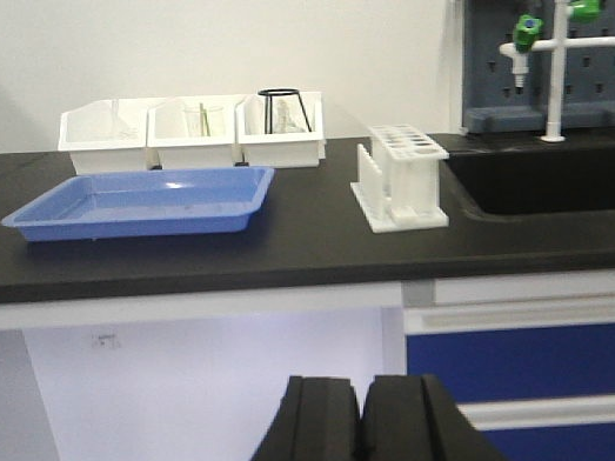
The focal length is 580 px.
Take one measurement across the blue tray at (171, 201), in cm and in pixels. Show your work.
Physical size ≈ 33.3 cm
Opposite edges: (18, 209), (264, 197)
Size in the image = √((264 − 18)² + (209 − 197)²) = 246 px
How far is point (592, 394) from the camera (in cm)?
76.2
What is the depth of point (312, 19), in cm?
125.1
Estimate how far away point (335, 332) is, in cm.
111.5
